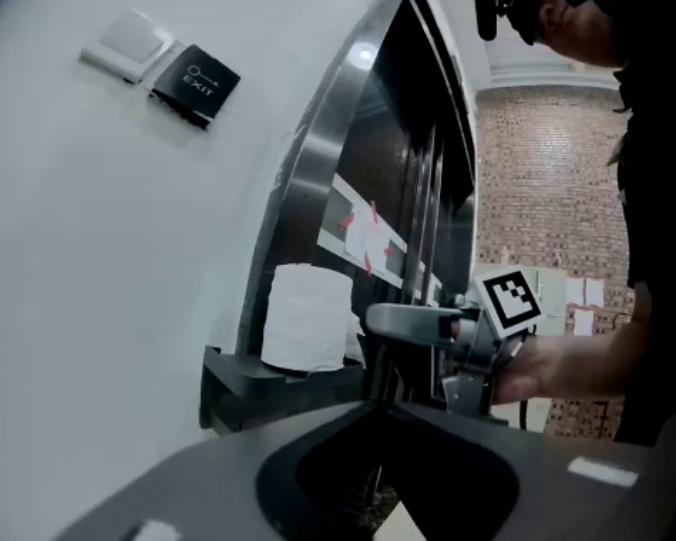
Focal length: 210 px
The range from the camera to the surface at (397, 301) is 56.5 centimeters.
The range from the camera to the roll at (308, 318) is 18.3 centimeters.
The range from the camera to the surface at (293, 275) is 19.1 centimeters.
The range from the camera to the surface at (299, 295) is 18.6 centimeters.
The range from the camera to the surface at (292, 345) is 17.8 centimeters.
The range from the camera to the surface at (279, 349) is 18.0 centimeters.
